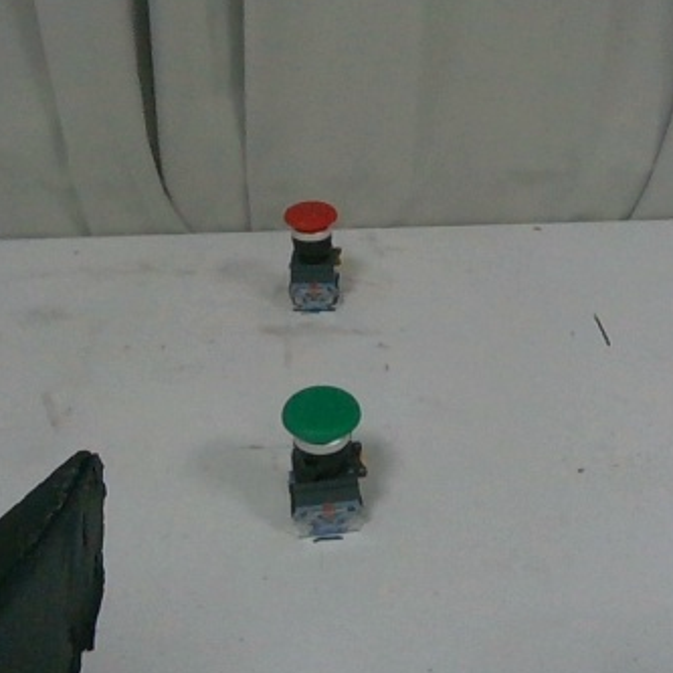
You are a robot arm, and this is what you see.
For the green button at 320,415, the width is 3.8 cm.
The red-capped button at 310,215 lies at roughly 58.4 cm from the camera.
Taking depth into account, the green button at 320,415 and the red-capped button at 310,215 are 22.1 cm apart.
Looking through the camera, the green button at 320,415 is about 39.3 cm away.
